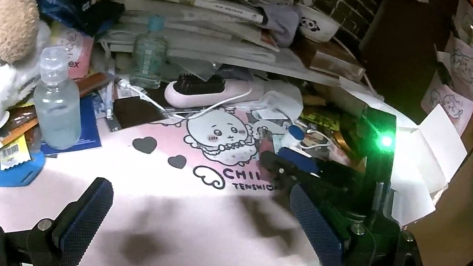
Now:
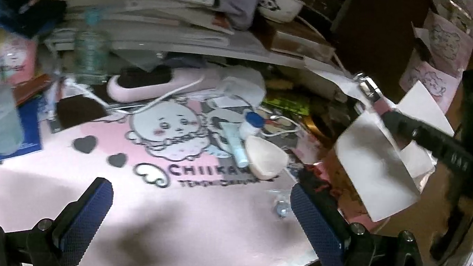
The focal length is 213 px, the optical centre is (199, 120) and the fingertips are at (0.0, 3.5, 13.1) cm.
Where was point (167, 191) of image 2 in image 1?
[222, 192]
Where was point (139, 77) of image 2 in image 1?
[196, 85]
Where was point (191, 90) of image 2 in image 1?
[239, 100]
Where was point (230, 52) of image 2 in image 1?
[276, 68]
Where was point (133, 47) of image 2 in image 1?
[189, 56]
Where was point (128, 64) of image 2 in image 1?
[185, 72]
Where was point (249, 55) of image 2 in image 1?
[292, 72]
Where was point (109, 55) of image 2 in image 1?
[164, 61]
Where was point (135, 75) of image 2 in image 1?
[193, 83]
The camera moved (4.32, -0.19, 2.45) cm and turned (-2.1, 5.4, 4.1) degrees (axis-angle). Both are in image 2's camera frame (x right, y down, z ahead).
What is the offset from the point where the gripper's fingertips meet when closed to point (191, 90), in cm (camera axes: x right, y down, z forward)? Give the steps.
Same point in image 1: (239, 100)
Lens distortion: small
Without the rotation = (239, 100) rotated by (2.1, -5.4, -4.1) degrees = (217, 90)
Disparity in x = 217 - 191 = 26 px
Pixels from centre = 217 - 199 = 18 px
Depth = (focal length · move right - pixels from centre · move ahead) / disparity = (213 · 4.32 - 18 · 2.45) / 26 = (920.16 - 44.1) / 26 = 876.06 / 26 = 33.7 cm
Right of the camera = (x - centre x) · depth / focal length = (191 - 199) · 33.7 / 213 = -1.3 cm
Down from the camera = (y - centre y) · depth / focal length = (90 - 120) · 33.7 / 213 = -4.7 cm
Offset = (right, down, depth) - fingertips = (-1.3, -4.7, 33.7) - (0.0, 3.5, 13.1) = (-1.3, -8.2, 20.6) cm
Between the fingers? no
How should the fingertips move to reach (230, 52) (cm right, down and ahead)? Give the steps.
Same point in image 1: (276, 68)
Lens distortion: too large to triangulate
Estimated depth ≈ 33.0 cm
Right of the camera ≈ 5.1 cm
Down from the camera ≈ -11.0 cm
Offset = (right, down, depth) - fingertips = (5.1, -11.0, 33.0) - (0.0, 3.5, 13.1) = (5.1, -14.5, 19.9) cm
Between the fingers? no
